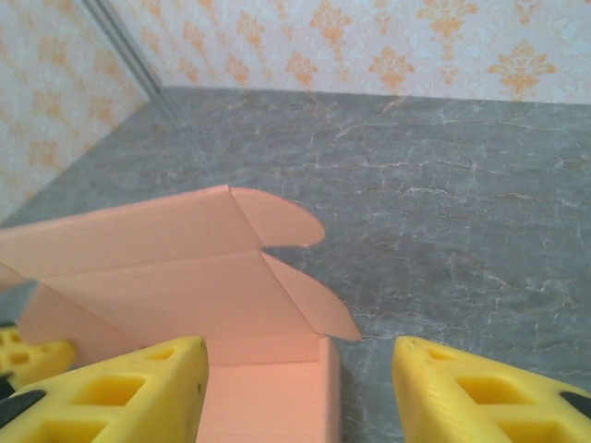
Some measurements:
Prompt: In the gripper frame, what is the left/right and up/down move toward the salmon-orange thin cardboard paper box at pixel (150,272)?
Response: 3.2 inches left, then 1.5 inches down.

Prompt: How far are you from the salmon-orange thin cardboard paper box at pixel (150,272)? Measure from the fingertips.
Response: Approx. 5.0 inches.

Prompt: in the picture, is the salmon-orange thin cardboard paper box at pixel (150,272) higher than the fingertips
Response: Yes.

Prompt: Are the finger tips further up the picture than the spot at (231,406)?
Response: Yes.

